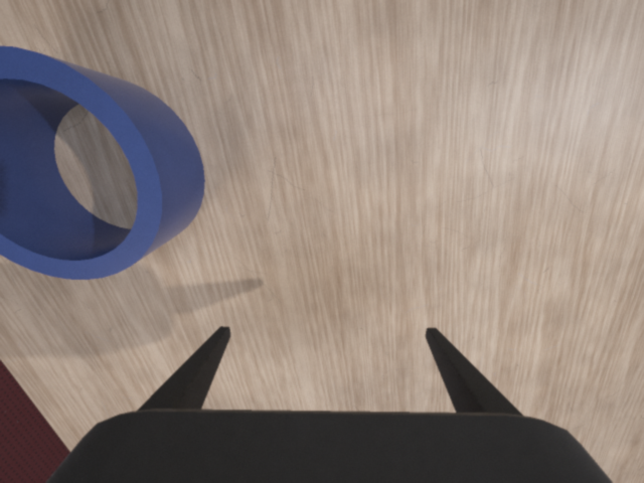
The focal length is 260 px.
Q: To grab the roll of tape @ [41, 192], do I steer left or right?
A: left
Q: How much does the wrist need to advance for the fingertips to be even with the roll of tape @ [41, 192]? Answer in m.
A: 0.054
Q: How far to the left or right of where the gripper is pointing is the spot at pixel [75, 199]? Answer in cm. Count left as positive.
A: 15.7
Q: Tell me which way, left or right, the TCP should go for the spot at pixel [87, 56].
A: left
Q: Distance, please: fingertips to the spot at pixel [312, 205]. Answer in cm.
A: 8.4
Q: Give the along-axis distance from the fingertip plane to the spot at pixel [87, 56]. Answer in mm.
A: 72
